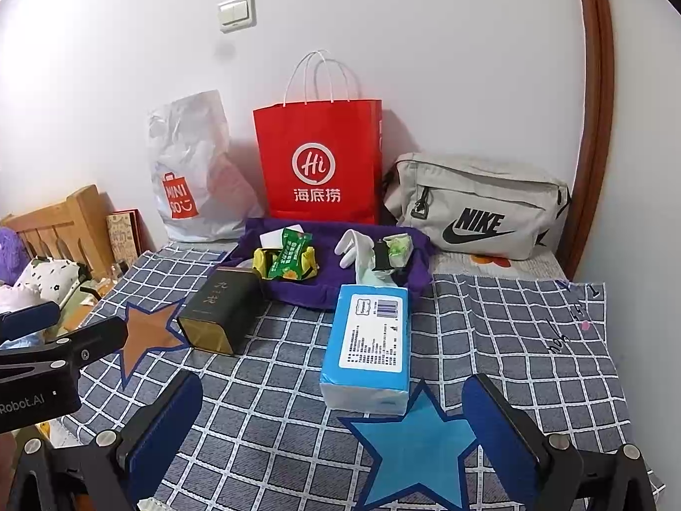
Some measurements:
If the photo were read like a map with north at the top, which of the green snack packet at (286,267) or the blue tissue pack would be further north?
the green snack packet
Printed on a clear overhead transparency and flipped over, which side of the blue star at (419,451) would the green snack packet at (286,267) show up on, left or right?
right
Reading the image from right to left, which do you come to first, the blue star or the green snack packet at (286,267)?
the blue star
With pixel rows counted downward from the top edge, which has the larger row number, the blue star or the blue tissue pack?
the blue star
If the picture were flipped upside down, would the blue star be below the green snack packet at (286,267)?
no
If the green snack packet at (286,267) gets picked up only if it is not farther from the camera than the blue star, does the green snack packet at (286,267) get picked up?
no
